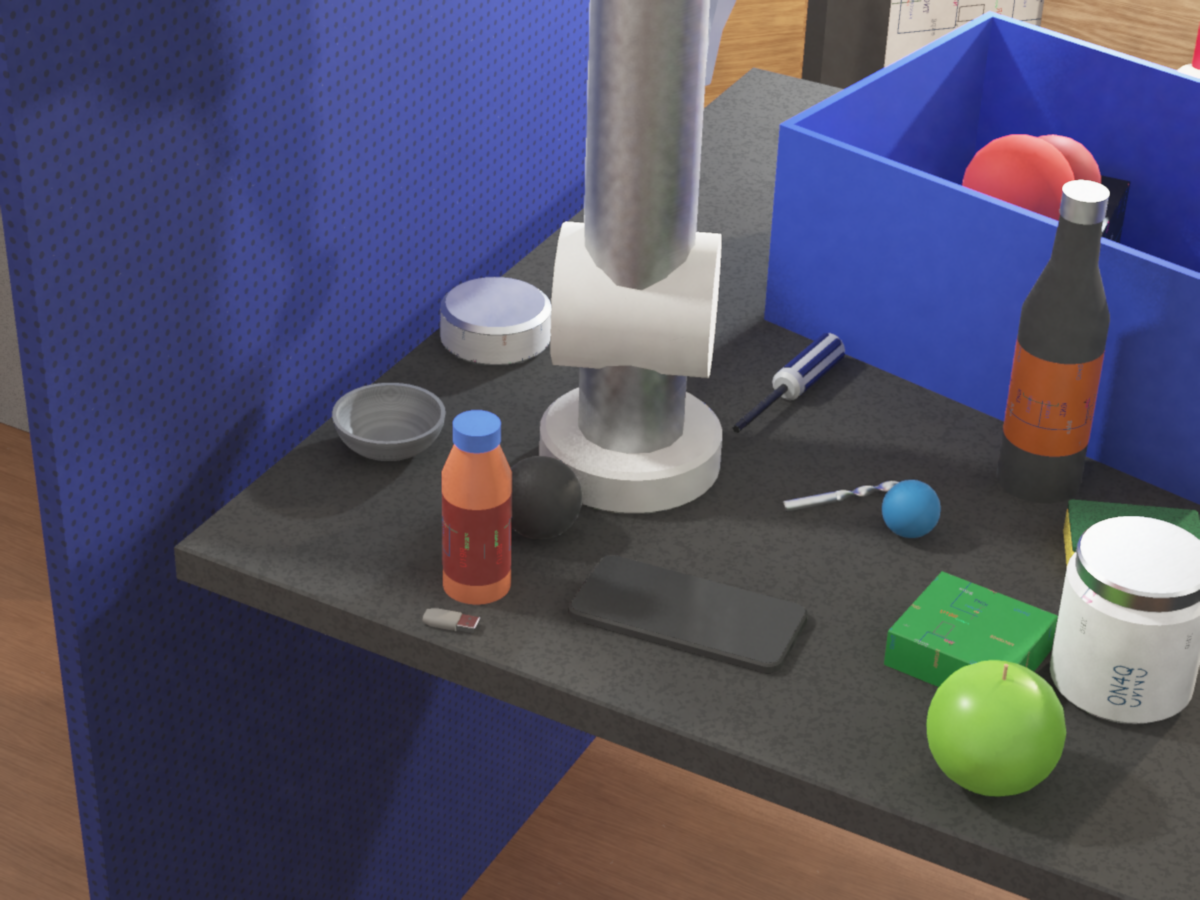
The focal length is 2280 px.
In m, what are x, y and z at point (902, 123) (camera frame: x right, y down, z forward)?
(0.246, -0.265, 1.855)

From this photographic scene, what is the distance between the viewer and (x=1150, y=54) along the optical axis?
4.14 meters

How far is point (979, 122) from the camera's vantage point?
196.0 centimetres

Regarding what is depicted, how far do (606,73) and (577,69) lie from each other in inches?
25.85

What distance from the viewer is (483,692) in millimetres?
1461

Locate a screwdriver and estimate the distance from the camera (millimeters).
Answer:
[799, 374], 1703 millimeters

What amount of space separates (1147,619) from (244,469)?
2.383 feet

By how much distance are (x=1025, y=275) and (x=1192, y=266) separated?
313mm

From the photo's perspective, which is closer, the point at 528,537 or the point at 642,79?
the point at 642,79

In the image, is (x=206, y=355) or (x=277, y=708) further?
(x=277, y=708)

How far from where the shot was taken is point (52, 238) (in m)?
1.47

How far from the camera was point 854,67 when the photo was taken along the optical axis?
12.209ft

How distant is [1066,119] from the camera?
6.241ft

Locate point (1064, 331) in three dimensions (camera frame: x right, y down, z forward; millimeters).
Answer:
(312, -80, 1534)

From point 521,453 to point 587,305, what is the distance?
17.0 centimetres

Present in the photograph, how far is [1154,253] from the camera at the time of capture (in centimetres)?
190.1

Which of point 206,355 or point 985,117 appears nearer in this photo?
point 206,355

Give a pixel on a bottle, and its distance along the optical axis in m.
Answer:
(476, 512), 1.453 m

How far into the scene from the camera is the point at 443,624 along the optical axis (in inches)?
57.75
